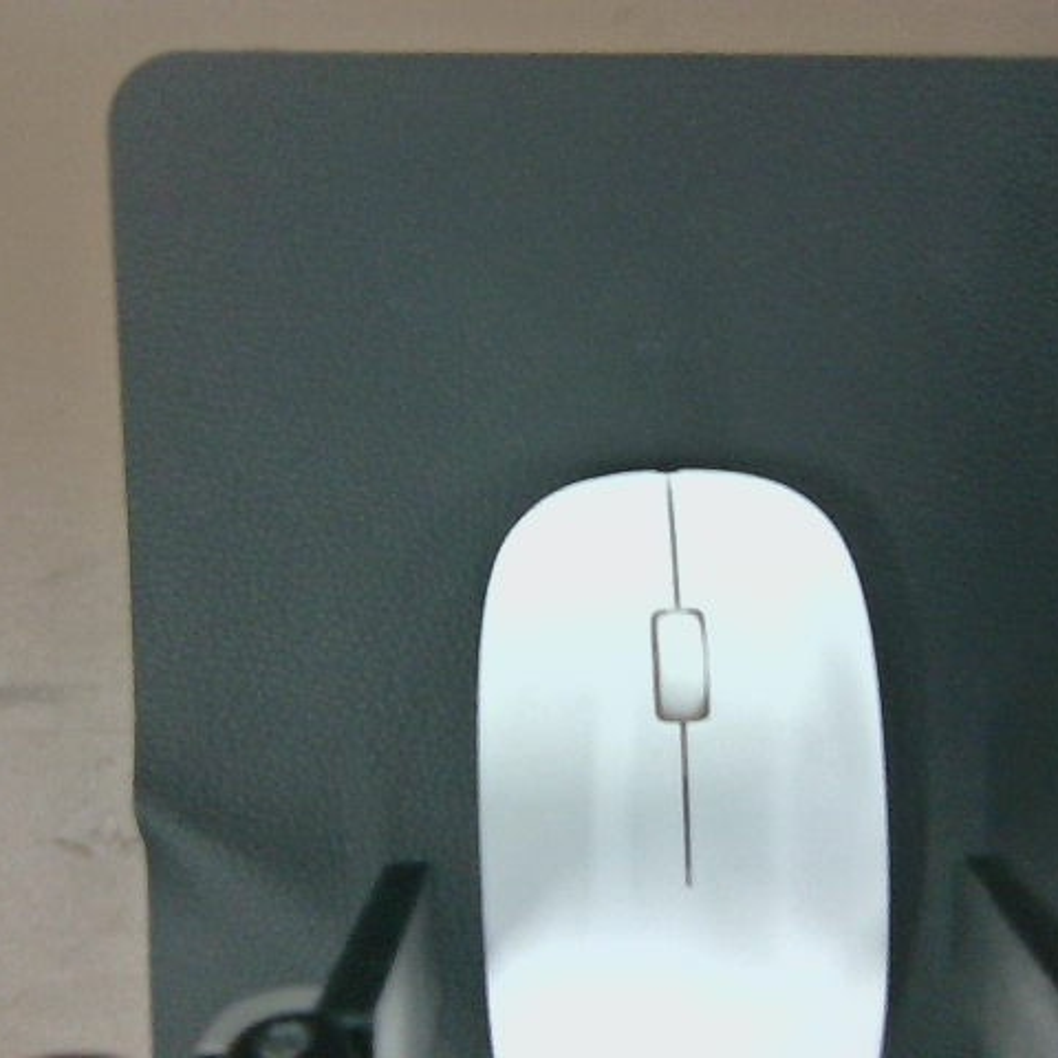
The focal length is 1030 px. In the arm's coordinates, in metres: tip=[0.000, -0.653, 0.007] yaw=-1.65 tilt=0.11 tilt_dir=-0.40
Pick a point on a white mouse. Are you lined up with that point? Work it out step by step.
White mouse: pixel (682, 772)
Where the gripper would land: (690, 898)
Error right in the picture ≈ -0.003 m
Error up in the picture ≈ 0.024 m
Picture right, in the arm's axes = (cos(yaw), sin(yaw)) = (cos(-1.65), sin(-1.65)) = (-0.079, -0.997)
Picture up, in the arm's axes = (-sin(yaw), cos(yaw)) = (0.997, -0.079)
Move = error right * picture right + error up * picture up = -0.003 * (-0.079, -0.997) + 0.024 * (0.997, -0.079) = (0.024, 0.001) m
New position = tip + move = (0.000, -0.653) + (0.024, 0.001) = (0.024, -0.652) m
Distance to move = sqrt(0.024^2 + 0.001^2) = 0.024 m
Lined up (within 0.02 m)? 0.024 >= 0.02, so no
